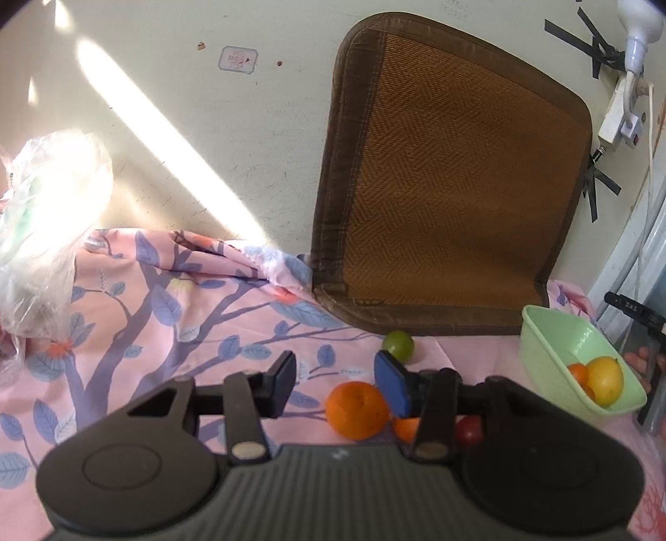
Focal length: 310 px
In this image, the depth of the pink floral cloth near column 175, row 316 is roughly 9.2 inches.
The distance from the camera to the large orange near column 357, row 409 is 7.1 inches.
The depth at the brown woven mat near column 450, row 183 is 12.6 inches.
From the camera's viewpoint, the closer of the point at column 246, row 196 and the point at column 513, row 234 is the point at column 246, row 196.
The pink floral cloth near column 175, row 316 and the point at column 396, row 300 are 8.9 inches apart.
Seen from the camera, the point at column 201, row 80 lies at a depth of 8.7 inches.
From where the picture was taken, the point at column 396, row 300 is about 13.4 inches away.
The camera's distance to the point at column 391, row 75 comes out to 9.4 inches.
